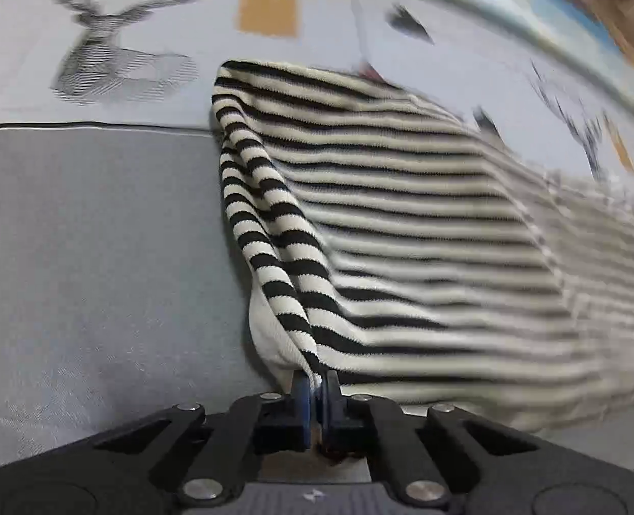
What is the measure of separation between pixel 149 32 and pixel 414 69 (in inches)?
10.06

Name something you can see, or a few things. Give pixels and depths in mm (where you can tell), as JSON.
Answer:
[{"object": "pale printed sheet", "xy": [22, 85], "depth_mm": 220}, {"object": "stag drawing", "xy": [93, 52], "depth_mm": 249}, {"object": "grey mat", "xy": [71, 264], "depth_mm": 197}, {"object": "black-and-white striped garment", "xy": [407, 232]}]

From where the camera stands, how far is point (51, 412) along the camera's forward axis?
0.166 metres

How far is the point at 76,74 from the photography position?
9.37 inches

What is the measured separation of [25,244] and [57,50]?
0.185 meters

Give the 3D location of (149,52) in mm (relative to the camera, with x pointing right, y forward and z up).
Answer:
(-137, 264, 174)

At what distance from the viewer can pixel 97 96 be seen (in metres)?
0.238

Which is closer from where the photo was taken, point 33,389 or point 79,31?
point 33,389

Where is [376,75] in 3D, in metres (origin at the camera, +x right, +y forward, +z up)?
(0.055, 0.328, 0.171)

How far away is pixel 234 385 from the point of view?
0.670 feet

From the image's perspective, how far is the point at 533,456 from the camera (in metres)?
0.061

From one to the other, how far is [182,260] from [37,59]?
0.783ft

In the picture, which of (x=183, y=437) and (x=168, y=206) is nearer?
(x=183, y=437)

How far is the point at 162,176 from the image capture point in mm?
234

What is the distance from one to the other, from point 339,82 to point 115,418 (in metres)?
0.252

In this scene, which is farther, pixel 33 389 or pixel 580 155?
pixel 580 155

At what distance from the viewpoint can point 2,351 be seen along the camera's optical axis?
16.6cm

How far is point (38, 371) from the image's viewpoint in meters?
0.171
